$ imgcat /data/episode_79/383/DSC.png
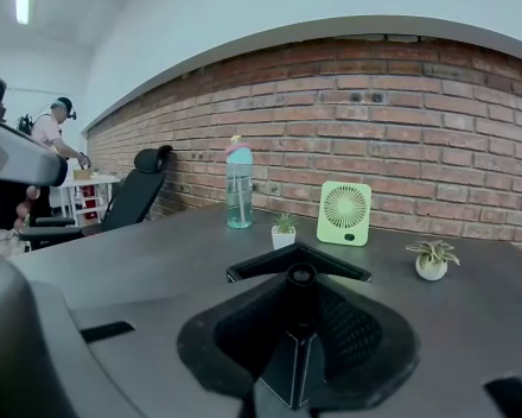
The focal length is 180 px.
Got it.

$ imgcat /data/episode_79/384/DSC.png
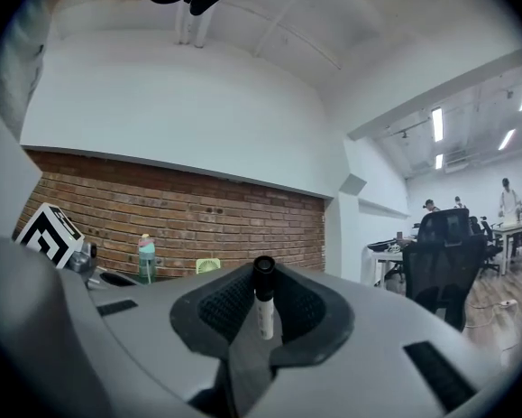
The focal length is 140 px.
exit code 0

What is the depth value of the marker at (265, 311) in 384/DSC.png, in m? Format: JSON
{"result_m": 0.118}
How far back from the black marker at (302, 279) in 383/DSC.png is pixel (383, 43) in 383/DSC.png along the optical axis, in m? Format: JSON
{"result_m": 0.260}
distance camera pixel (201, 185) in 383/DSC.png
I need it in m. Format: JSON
{"result_m": 0.949}
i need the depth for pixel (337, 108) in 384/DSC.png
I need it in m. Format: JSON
{"result_m": 1.283}
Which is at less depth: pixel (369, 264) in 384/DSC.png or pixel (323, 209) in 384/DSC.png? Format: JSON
{"result": "pixel (323, 209) in 384/DSC.png"}
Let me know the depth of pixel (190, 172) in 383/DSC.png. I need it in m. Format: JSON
{"result_m": 0.988}
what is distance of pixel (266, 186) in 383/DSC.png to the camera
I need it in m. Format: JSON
{"result_m": 0.737}
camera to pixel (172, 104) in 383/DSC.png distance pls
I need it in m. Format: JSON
{"result_m": 1.001}
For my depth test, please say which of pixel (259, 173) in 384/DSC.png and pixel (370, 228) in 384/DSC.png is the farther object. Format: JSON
{"result": "pixel (370, 228) in 384/DSC.png"}
